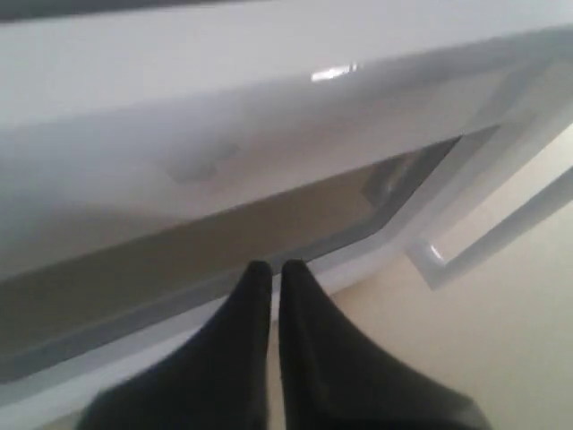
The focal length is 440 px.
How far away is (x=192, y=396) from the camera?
2.20 inches

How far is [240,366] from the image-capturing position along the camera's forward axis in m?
0.067

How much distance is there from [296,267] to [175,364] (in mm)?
49

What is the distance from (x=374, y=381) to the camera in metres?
0.063

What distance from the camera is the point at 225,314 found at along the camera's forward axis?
0.086m

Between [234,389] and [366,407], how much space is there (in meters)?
0.017

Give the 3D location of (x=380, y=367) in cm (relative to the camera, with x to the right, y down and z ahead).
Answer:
(1.5, 2.7, 6.9)

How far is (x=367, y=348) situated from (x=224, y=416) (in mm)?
33

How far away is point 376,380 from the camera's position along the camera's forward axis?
64 mm

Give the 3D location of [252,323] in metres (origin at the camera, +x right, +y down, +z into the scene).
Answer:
(-0.006, 0.024, 0.084)

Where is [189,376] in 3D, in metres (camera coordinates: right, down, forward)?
(-0.013, 0.026, 0.063)

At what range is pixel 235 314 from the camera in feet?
0.287

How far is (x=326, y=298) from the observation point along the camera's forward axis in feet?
0.310

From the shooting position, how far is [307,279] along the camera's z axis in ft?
0.348

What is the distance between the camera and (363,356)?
7.2 cm
